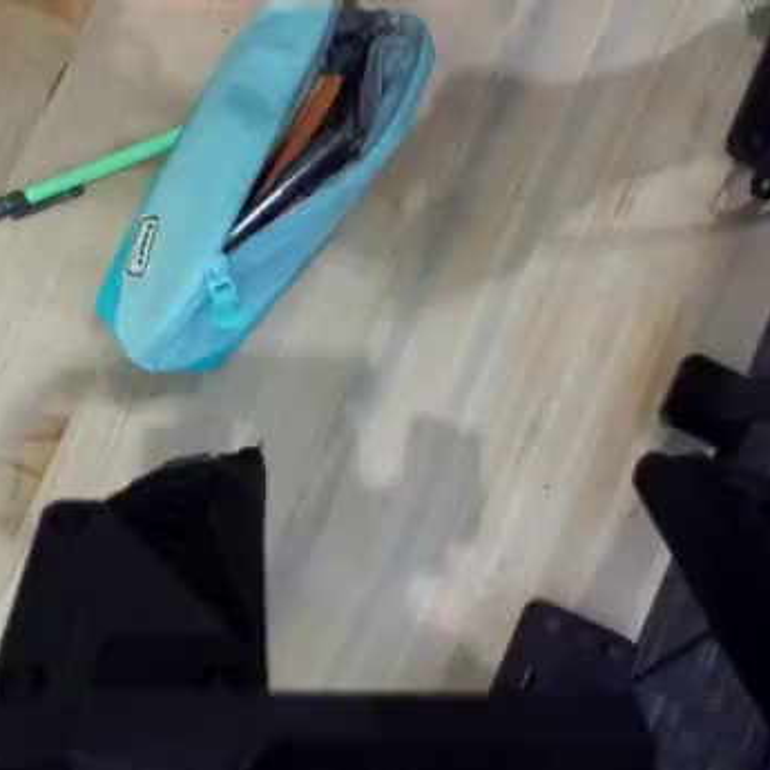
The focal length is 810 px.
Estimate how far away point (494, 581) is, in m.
0.481
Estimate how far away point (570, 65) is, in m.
0.497
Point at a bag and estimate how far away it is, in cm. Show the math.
Pixel: (222, 242)
Endpoints: (187, 124), (330, 231)
Size in pixels = √((330 − 187)² + (231 − 124)²) = 179 px
Real size ≈ 9.5 cm
Distance = focal length × real size / size in pixels = 810 × 9.5 / 179 = 43.0 cm
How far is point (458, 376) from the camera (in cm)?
48.5
